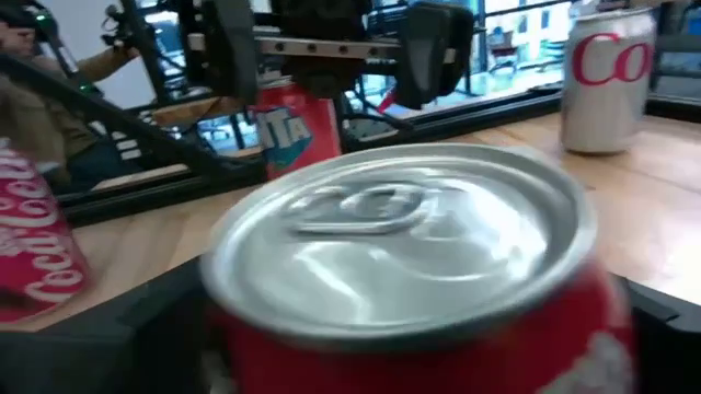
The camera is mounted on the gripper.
Suppose a calibration error shifted a marker from the red Coca-Cola can at 42,261 to the white can at 611,36. In which direction is the shift, right or left?

right

Would the left-right distance between the red Coca-Cola can at 42,261 and the white can at 611,36 start shrinking if the red Coca-Cola can at 42,261 rolled toward the right of the picture?

yes

